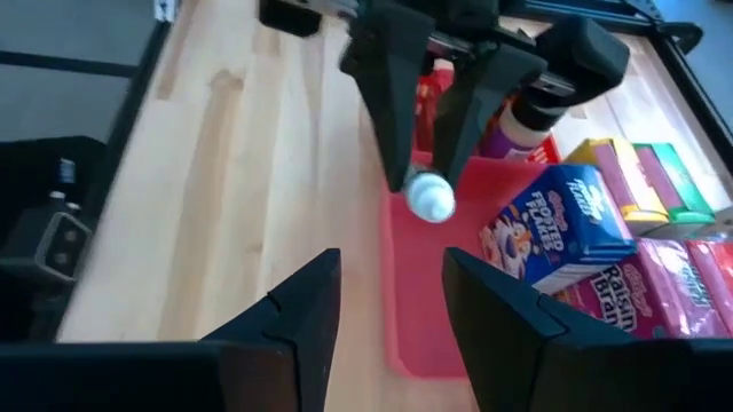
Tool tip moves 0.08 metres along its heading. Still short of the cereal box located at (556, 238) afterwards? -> Yes
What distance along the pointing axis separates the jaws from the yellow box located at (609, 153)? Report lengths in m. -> 0.181
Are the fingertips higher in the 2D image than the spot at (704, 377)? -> Yes
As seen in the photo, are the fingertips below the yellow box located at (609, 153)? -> Yes
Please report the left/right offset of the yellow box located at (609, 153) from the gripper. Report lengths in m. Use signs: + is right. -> 0.175
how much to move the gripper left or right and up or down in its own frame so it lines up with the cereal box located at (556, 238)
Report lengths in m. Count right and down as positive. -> 0.126, 0.061
